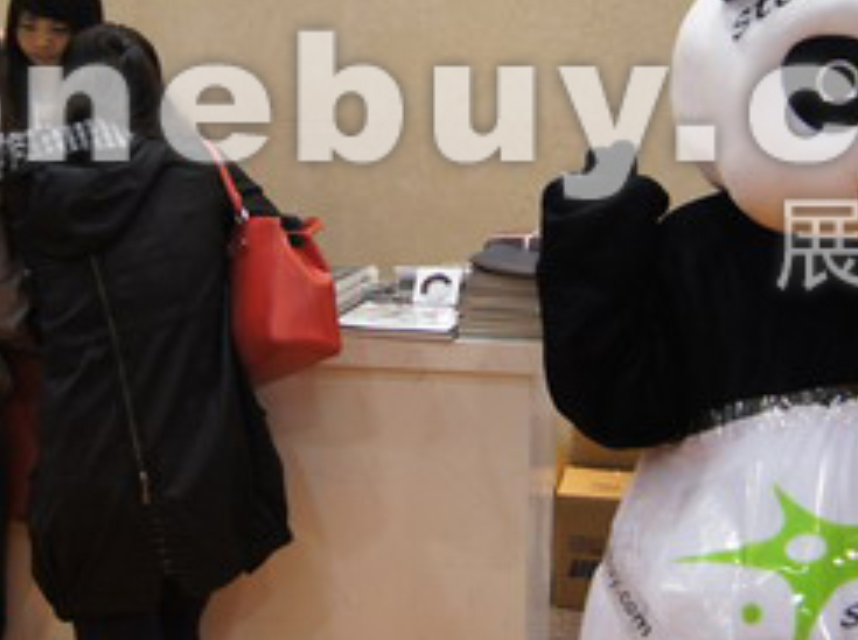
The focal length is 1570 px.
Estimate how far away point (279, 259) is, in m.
2.46
